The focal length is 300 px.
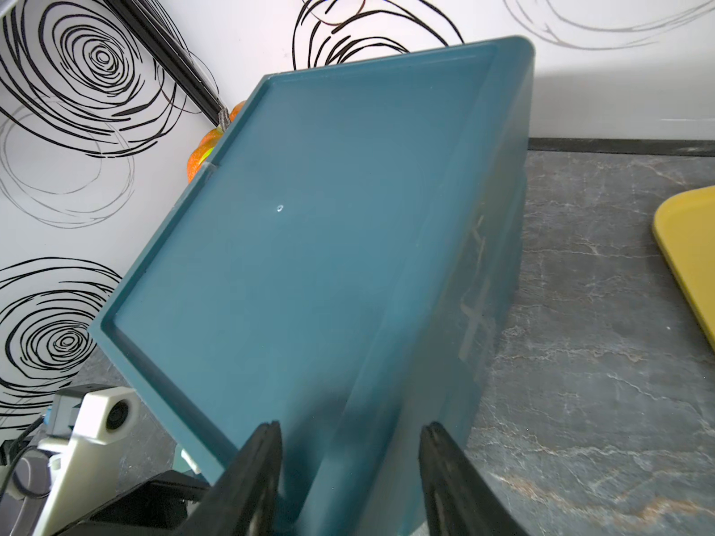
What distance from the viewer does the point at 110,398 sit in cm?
20.2

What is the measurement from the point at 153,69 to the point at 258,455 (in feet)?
2.530

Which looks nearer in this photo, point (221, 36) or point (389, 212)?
point (389, 212)

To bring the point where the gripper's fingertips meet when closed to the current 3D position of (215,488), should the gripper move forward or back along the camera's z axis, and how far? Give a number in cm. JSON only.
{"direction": "back", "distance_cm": 2.8}

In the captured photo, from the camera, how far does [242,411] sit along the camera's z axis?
0.367 feet

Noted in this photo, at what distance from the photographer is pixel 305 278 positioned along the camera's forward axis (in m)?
0.129

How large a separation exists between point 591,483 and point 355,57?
0.514 meters

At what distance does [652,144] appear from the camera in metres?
0.328

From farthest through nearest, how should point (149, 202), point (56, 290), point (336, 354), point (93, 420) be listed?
point (149, 202) → point (56, 290) → point (93, 420) → point (336, 354)

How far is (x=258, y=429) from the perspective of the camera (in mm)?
88

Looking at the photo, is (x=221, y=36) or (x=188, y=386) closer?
(x=188, y=386)

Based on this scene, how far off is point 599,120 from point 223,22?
573mm

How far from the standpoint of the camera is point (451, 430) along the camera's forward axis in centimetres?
16.4

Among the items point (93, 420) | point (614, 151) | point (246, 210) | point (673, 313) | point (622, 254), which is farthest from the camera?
point (614, 151)

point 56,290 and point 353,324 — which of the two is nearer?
point 353,324

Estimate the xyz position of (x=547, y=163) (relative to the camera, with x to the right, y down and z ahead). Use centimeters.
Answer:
(22.1, -11.4, 35.5)

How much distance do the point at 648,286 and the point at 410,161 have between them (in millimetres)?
270

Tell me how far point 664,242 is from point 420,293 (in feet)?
0.958

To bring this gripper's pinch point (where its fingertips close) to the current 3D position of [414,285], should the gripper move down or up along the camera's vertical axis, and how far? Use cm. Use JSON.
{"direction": "up", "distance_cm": 4.5}

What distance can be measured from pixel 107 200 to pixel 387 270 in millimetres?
704

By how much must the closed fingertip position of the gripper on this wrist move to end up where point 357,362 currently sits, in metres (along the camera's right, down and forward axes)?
(0.002, -0.021, 0.006)

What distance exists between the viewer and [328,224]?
138 millimetres

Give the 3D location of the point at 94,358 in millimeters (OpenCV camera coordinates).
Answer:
(-491, 158, 547)

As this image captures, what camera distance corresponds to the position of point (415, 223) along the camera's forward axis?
118 mm

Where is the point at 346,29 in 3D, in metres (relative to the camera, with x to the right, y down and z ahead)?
(-0.016, -0.304, 0.408)

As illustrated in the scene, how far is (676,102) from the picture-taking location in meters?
0.305

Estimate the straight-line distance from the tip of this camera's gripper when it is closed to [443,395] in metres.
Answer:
0.053
